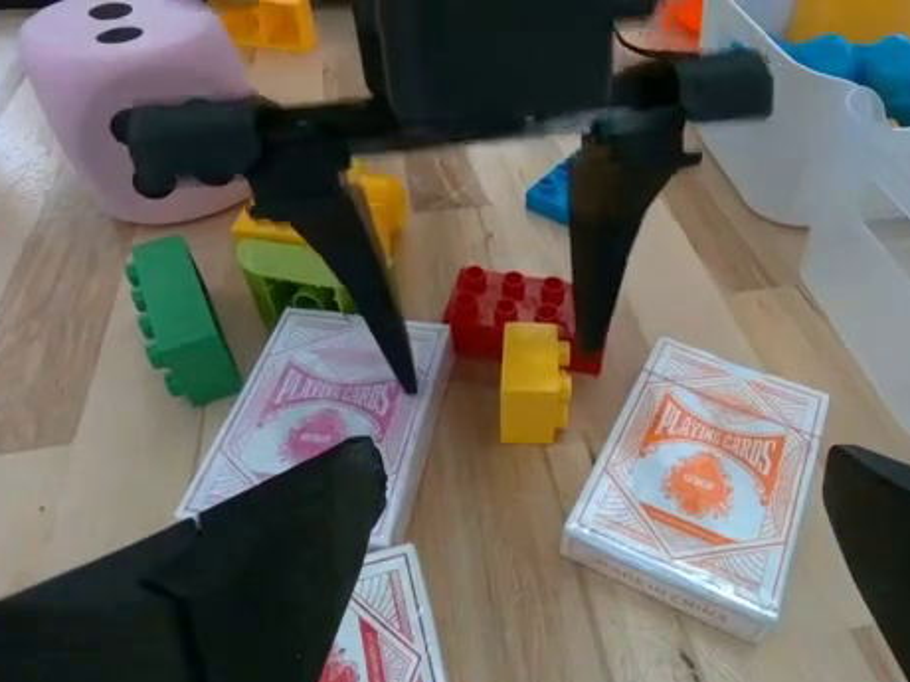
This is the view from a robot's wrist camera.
Which lies at a greater distance from the gripper's fingertips, the small yellow block at (533, 376) or the blue block at (550, 190)?
[A] the blue block [B] the small yellow block
[A] the blue block
For reaching the blue block at (550, 190), does the red block at (497, 297) go up or down in the picture?
[A] up [B] down
[A] up
Image-space vertical direction needed to move the blue block at (550, 190) onto the green block at (181, 329): up or down?
[A] up [B] down
[B] down
Is my hand over to the left of the green block at (181, 329)?
[A] Yes [B] No
[B] No
left or right: which way does the green block at (181, 329) go to reach the red block at (497, 297)?
[A] left [B] right
[B] right
Would moving the gripper ahead by 100 mm leave its fingertips short of the red block at (497, 297)?
[A] No [B] Yes
[B] Yes
